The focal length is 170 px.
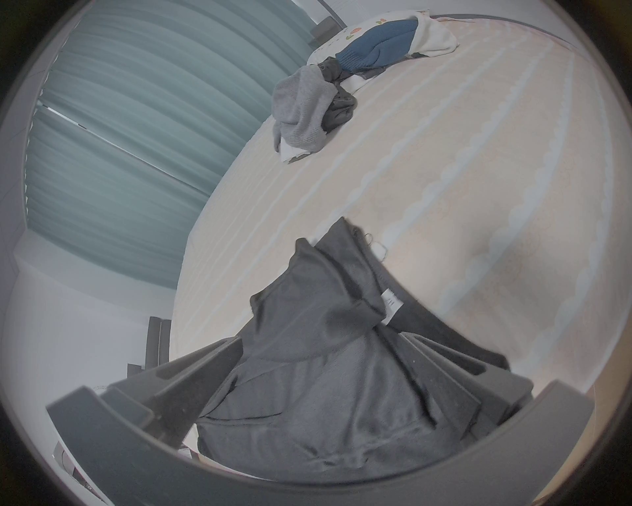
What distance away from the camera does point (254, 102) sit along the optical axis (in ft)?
3.25

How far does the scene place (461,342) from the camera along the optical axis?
0.287 feet

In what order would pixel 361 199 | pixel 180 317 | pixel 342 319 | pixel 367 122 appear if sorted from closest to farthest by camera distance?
pixel 342 319 → pixel 361 199 → pixel 367 122 → pixel 180 317

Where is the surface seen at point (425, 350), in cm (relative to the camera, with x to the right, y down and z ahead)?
(5.1, 4.5, 6.5)

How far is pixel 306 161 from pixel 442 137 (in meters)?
0.24

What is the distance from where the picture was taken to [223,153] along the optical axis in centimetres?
118.4

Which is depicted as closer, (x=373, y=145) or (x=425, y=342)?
(x=425, y=342)

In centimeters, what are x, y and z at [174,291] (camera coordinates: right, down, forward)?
(-201.1, 53.8, 198.1)

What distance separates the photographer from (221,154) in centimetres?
118.1

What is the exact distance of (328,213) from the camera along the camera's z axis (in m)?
0.22

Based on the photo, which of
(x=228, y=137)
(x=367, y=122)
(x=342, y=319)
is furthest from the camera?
(x=228, y=137)

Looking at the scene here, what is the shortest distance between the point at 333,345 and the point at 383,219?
5.12 inches

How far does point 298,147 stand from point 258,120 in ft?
4.10

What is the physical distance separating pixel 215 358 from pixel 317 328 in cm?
10.9

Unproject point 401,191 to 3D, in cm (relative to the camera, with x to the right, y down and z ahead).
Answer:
(8.9, -6.5, 16.1)

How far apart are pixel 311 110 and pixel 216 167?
4.563 feet

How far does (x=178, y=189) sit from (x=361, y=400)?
5.919 feet

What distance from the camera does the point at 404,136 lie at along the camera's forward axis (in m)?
0.18

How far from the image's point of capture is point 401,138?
0.18m

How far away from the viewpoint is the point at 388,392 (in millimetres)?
100

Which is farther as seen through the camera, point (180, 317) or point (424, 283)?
point (180, 317)

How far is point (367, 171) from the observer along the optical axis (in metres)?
0.20

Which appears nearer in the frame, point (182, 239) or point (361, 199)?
point (361, 199)
